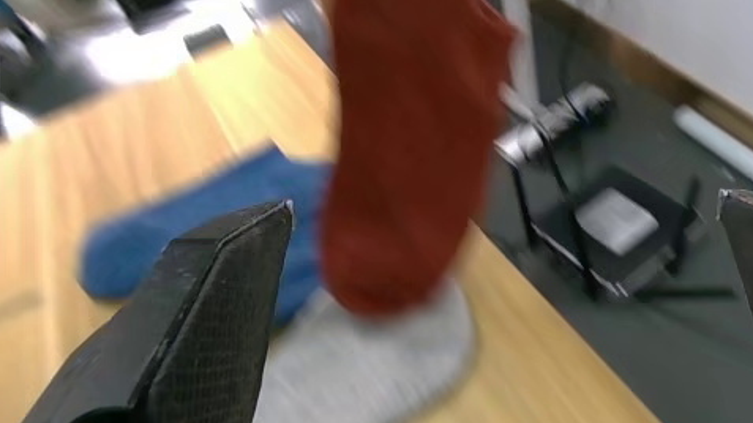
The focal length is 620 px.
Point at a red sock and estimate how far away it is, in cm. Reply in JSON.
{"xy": [420, 44], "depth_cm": 25.9}
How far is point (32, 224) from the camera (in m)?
0.469
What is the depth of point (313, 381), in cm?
30.6
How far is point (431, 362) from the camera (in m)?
0.305
